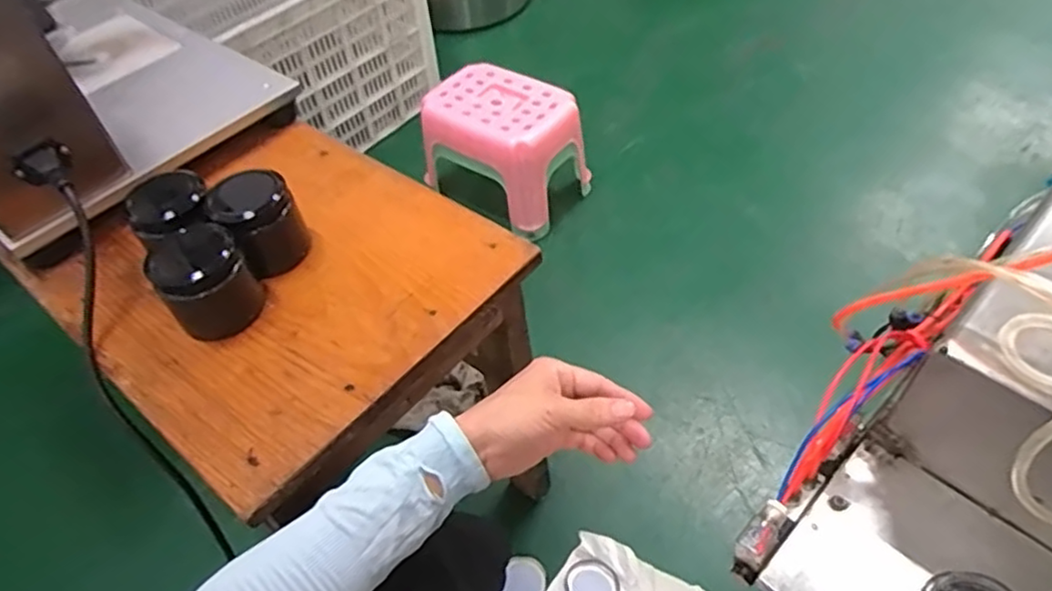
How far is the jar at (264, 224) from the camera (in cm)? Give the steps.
Edges: (227, 176), (297, 265)
Physical span ≈ 9.5 cm
Span in pixels = √((297 − 227)² + (265 − 176)²) = 113 px
Focal length ≈ 670 px
Depth = focal length × physical span / span in pixels = 670 × 9.5 / 113 = 56.3 cm
